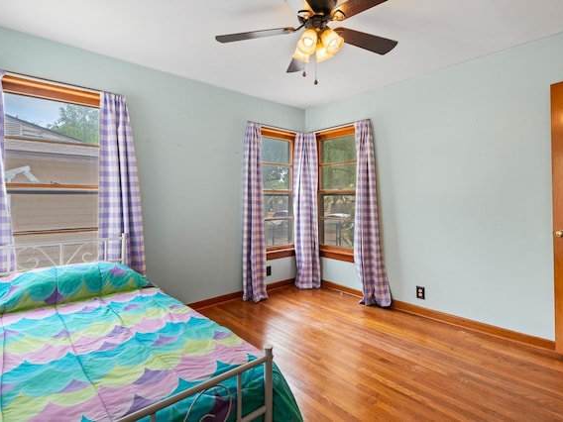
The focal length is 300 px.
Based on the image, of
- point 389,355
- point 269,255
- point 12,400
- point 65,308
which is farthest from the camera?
point 269,255

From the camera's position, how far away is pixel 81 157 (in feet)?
8.81

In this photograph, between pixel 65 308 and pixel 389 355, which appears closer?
pixel 65 308

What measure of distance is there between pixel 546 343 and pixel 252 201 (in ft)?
9.85

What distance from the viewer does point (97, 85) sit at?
264 cm

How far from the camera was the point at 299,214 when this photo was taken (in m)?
4.23

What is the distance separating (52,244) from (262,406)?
2247mm

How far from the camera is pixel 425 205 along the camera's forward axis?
3.23 metres

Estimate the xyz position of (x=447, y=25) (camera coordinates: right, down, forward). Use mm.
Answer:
(1224, -1374, 2275)

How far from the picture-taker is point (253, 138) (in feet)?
12.1

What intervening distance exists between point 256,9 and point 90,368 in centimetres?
226

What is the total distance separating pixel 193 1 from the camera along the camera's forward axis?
1.95 metres

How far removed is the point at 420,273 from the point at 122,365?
2.94 metres

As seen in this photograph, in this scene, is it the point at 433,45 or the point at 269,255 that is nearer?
the point at 433,45

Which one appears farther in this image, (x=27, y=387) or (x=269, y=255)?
(x=269, y=255)

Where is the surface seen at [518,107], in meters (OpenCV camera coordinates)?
(2.02, -0.88, 2.64)

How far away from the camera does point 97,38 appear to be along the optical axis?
239cm

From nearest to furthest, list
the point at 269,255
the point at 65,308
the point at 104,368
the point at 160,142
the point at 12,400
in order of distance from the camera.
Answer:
the point at 12,400
the point at 104,368
the point at 65,308
the point at 160,142
the point at 269,255

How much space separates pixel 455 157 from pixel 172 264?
9.97ft

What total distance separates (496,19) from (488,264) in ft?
6.57

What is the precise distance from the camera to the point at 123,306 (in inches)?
77.1

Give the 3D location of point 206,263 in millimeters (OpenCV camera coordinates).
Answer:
(-854, 592, 3413)

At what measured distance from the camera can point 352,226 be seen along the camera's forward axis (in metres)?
4.02
